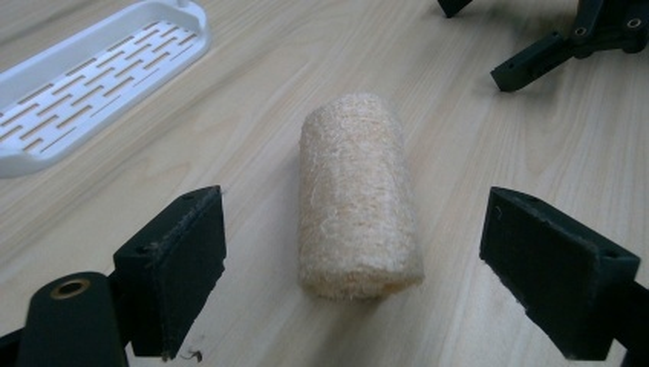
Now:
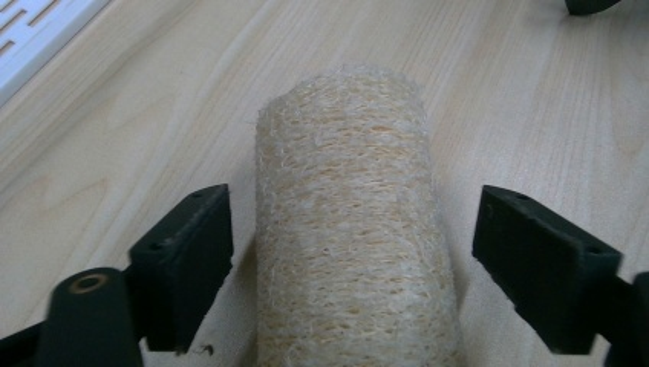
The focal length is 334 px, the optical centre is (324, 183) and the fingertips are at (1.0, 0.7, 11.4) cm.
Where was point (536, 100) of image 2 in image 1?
[477, 137]
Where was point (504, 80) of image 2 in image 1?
[457, 124]
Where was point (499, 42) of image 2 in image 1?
[455, 102]
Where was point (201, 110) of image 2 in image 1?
[256, 127]
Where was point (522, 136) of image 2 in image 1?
[468, 158]
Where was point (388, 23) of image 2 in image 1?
[381, 87]
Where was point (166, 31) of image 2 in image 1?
[235, 79]
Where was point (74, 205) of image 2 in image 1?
[167, 176]
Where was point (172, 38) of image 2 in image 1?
[238, 84]
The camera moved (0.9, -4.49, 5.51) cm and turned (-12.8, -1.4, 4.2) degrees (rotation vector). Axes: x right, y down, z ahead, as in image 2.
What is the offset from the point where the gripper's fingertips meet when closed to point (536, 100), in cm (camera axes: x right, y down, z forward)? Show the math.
Same point in image 1: (477, 137)
Lens distortion: small
With the camera's turn undone = (477, 137) rotated by (12.8, 1.4, -4.2) degrees = (490, 44)
Shift in y = 44 - 100 = -56 px
Pixels from centre = 44 - 183 = -139 px
Depth = (focal length * move down - pixels from centre * move ahead) / shift = (334 * (-4.49) - (-139) * 5.51) / (-56) = (-1499.66 - (-765.89)) / (-56) = -733.77 / (-56) = 13.1 cm
Right of the camera = (x - centre x) * depth / focal length = (536 - 324) * 13.1 / 334 = 8.3 cm
Down from the camera = (y - centre y) * depth / focal length = (100 - 183) * 13.1 / 334 = -3.3 cm
From the fingertips = (right, down, depth) - fingertips = (8.3, -3.3, 13.1) - (1.0, 0.7, 11.4) = (7.3, -4.0, 1.7) cm
Between the fingers? no
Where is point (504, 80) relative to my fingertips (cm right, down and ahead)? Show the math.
Same point in image 1: (457, 124)
Lens distortion: small
With the camera's turn undone = (457, 124) rotated by (12.8, 1.4, -4.2) degrees = (469, 30)
Shift in y = 30 - 80 = -50 px
Pixels from centre = 30 - 183 = -153 px
Depth = (focal length * move down - pixels from centre * move ahead) / shift = (334 * (-4.49) - (-153) * 5.51) / (-50) = (-1499.66 - (-843.03)) / (-50) = -656.63 / (-50) = 13.1 cm
Right of the camera = (x - centre x) * depth / focal length = (504 - 324) * 13.1 / 334 = 7.1 cm
Down from the camera = (y - centre y) * depth / focal length = (80 - 183) * 13.1 / 334 = -4.0 cm
From the fingertips = (right, down, depth) - fingertips = (7.1, -4.0, 13.1) - (1.0, 0.7, 11.4) = (6.1, -4.7, 1.7) cm
Between the fingers? no
